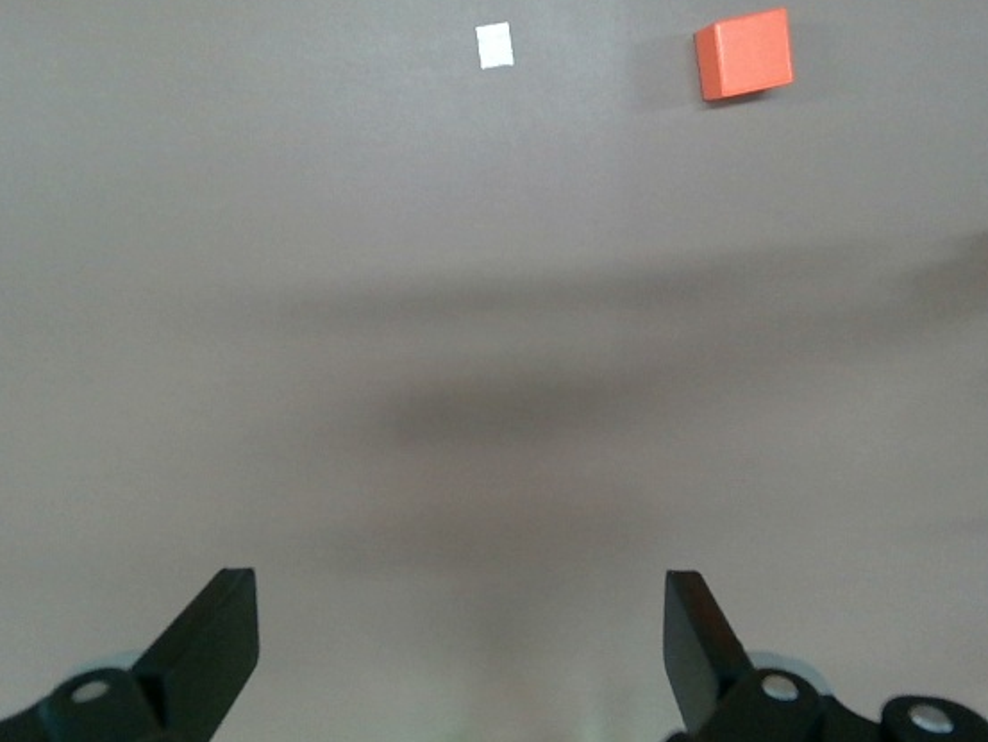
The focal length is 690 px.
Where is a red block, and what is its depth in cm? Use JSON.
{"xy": [744, 49], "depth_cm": 46.4}
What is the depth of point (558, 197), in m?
0.53
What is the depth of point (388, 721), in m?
0.67
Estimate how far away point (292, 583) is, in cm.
62.2
